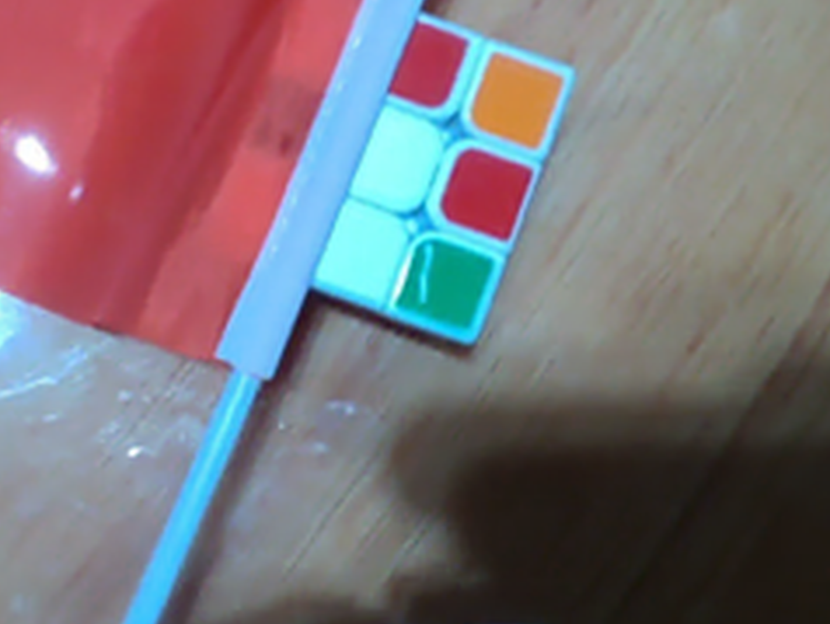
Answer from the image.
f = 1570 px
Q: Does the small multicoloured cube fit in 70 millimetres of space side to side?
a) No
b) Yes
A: b
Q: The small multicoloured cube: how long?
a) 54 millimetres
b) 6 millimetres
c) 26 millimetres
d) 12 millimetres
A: a
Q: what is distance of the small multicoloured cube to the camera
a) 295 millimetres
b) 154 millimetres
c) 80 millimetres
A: a
